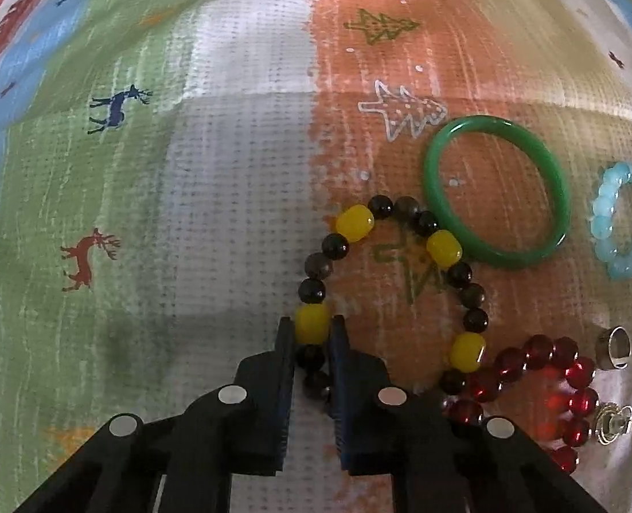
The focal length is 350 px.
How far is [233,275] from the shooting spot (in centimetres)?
12.5

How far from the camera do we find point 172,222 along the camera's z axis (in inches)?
5.17

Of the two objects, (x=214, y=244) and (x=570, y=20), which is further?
(x=570, y=20)

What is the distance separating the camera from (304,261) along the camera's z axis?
12.7cm

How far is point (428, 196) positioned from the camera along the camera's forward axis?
0.136 metres

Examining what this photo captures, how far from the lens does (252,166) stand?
139mm

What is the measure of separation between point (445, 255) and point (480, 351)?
3.8cm

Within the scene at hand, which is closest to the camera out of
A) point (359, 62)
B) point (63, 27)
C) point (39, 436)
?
point (39, 436)

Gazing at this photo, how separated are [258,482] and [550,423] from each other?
11.5 cm

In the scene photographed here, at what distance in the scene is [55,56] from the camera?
0.170m

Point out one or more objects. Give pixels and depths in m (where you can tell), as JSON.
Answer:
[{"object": "patterned striped cloth", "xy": [133, 152], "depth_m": 0.141}, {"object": "light blue bead bracelet", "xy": [628, 218]}, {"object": "gold ring", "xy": [611, 423]}, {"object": "red bead bracelet", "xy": [551, 387]}, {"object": "green bangle", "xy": [493, 193]}, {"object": "yellow-and-dark beaded bracelet", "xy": [441, 247]}]

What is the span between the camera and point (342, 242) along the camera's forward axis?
4.91 inches

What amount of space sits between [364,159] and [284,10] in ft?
0.374

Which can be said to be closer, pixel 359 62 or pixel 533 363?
pixel 533 363

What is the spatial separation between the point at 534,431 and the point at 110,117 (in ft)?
0.792

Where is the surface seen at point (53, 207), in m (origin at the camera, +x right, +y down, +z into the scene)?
(-0.127, -0.022, 0.134)

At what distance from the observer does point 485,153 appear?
0.143 metres

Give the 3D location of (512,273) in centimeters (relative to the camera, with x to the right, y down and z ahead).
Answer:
(8.0, 0.7, 12.7)
